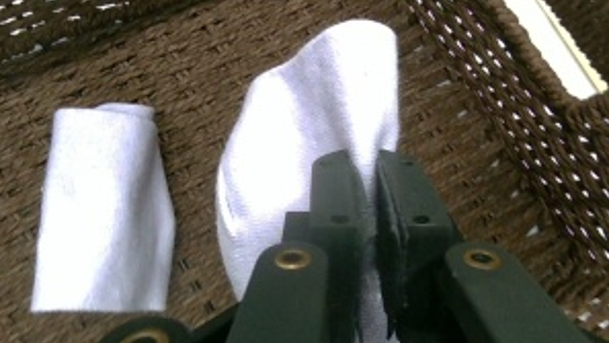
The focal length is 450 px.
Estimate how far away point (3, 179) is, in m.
0.21
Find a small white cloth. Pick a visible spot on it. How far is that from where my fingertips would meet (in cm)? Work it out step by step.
Where the fingertips would meet: pixel (358, 189), depth ≈ 11.4 cm
Small white cloth: pixel (107, 222), depth ≈ 17.6 cm
Forward = object depth - fingertip depth = 17.6 - 11.4 = 6.2 cm
Right of the fingertips ≈ -9.4 cm
Down from the fingertips ≈ 1.7 cm
Distance = √(forward² + right² + down²) = √(6.2² + (-9.4)² + 1.7²) = 11.4 cm
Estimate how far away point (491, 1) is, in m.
0.21
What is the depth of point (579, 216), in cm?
23.6
